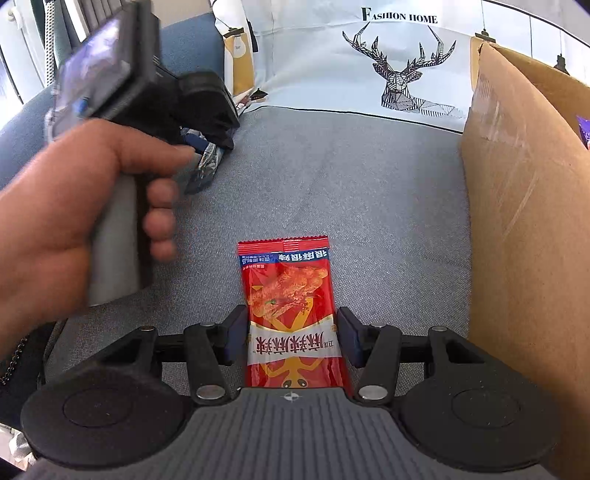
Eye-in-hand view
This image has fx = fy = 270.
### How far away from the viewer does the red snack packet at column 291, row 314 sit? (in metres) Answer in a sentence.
The camera sees the red snack packet at column 291, row 314 at a depth of 0.13 metres.

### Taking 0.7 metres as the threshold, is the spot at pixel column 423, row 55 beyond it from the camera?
No

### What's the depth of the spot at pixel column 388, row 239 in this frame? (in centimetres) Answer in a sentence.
In this image, the depth of the spot at pixel column 388, row 239 is roughly 20 centimetres.

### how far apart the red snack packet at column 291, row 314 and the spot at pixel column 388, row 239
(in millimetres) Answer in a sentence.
The segment joining the red snack packet at column 291, row 314 and the spot at pixel column 388, row 239 has a length of 104 millimetres.

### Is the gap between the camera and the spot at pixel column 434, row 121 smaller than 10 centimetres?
No

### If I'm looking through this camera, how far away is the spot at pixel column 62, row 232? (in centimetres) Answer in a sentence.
Measured from the camera, the spot at pixel column 62, row 232 is 8 centimetres away.

